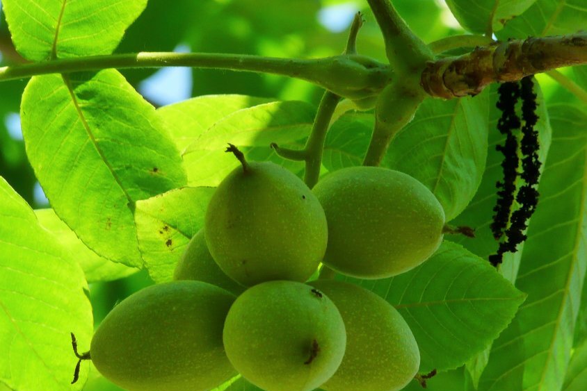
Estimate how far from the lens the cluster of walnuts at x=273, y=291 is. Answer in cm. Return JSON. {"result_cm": 41.2}
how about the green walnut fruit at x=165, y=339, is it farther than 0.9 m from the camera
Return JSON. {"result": false}
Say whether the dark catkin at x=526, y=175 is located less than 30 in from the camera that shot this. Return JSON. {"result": true}
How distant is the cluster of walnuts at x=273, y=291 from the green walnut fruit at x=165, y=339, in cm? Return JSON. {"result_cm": 3.7}
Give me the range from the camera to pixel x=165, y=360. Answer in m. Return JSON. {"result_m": 0.420}
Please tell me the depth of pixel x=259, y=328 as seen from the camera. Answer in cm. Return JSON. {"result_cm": 40.6}
